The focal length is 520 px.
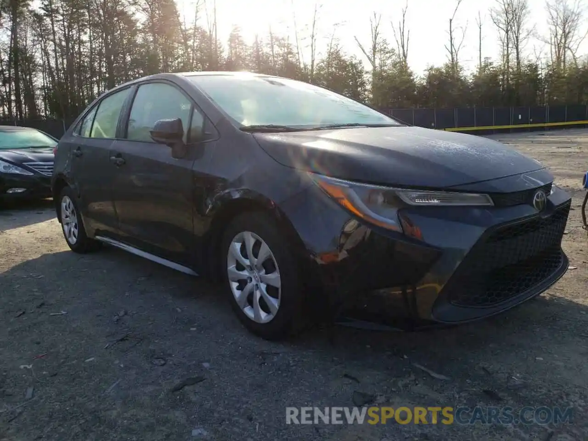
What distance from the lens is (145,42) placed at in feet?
98.9

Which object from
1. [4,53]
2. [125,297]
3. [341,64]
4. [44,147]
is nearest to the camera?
[125,297]

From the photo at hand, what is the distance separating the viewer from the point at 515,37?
4994 cm

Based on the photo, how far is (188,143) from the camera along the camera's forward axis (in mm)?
3336

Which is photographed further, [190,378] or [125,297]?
[125,297]

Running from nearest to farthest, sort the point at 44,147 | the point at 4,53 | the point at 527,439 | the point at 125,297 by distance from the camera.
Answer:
the point at 527,439
the point at 125,297
the point at 44,147
the point at 4,53

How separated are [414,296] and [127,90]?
3.08 meters

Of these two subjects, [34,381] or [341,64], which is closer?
[34,381]

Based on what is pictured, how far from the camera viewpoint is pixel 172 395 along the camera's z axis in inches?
97.1

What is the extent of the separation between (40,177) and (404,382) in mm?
7243

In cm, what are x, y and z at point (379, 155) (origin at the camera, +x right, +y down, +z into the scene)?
(43, -32, 259)

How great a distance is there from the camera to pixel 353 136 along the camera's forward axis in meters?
2.95

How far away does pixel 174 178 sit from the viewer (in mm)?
3395

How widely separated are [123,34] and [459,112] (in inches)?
843

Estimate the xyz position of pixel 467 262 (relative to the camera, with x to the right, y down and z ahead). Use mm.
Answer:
(786, 188, 2359)

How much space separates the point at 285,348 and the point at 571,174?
28.2ft

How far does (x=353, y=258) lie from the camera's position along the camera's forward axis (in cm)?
242

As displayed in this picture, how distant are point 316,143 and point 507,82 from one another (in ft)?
158

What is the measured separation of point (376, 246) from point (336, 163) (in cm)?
47

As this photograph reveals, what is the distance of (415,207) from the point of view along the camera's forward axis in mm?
2381

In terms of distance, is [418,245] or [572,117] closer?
[418,245]

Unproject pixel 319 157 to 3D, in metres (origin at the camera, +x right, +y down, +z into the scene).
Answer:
(0.13, -0.32, 2.63)

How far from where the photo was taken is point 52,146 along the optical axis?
30.4 ft
